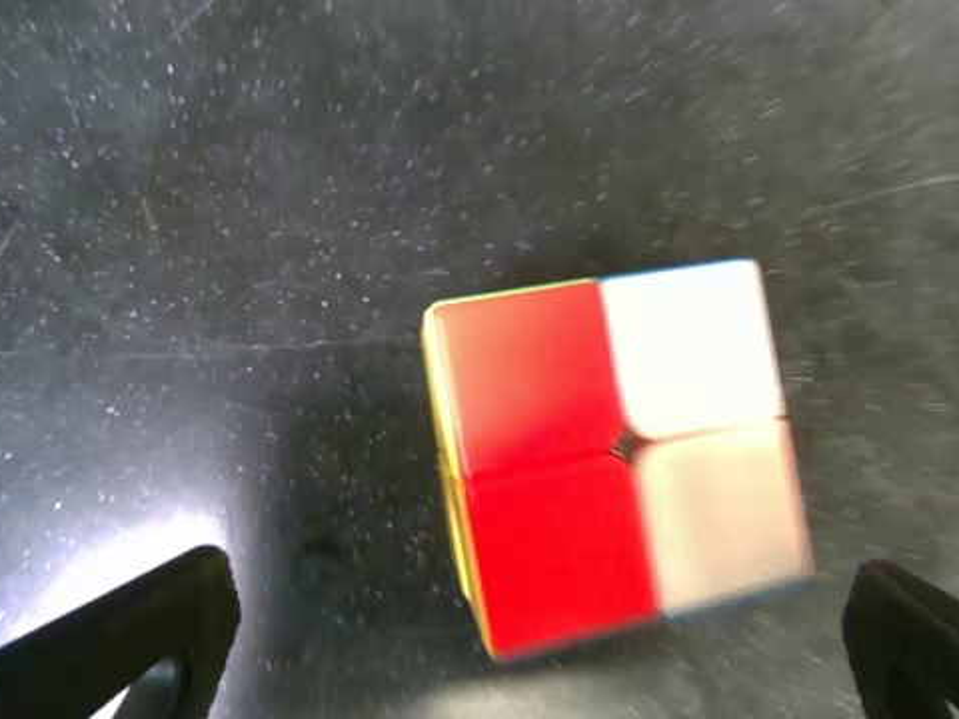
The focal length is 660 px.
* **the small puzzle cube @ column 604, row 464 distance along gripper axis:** 2 centimetres
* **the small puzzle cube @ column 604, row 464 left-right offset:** Right by 1 centimetre
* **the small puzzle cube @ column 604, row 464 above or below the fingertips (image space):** Above
